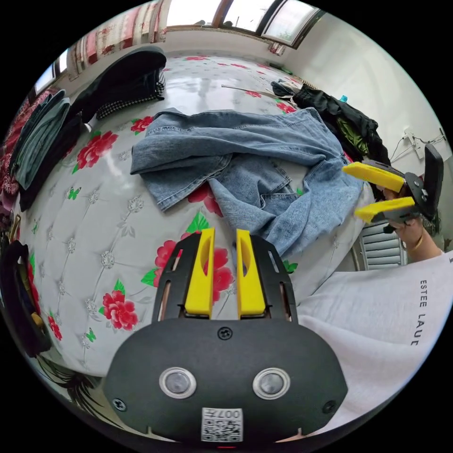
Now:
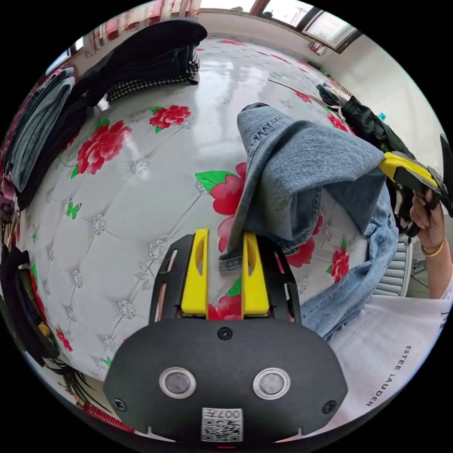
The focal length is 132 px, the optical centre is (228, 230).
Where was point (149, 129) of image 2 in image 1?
[130, 134]
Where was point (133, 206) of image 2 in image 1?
[120, 180]
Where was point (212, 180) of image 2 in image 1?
hidden
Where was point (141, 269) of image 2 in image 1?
[122, 221]
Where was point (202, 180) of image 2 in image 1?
hidden
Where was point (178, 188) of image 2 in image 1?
hidden
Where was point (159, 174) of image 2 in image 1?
hidden
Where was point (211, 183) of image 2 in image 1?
hidden
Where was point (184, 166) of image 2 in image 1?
hidden
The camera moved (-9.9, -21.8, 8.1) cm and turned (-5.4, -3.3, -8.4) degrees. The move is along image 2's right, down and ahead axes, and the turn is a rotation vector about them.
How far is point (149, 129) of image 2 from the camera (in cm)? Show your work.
Match in image 1: (130, 134)
Lens distortion: too large to triangulate
Depth by eye ≈ 32.0 cm
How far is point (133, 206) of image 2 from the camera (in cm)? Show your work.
Match in image 1: (120, 180)
Lens distortion: too large to triangulate
Depth by eye ≈ 29.8 cm
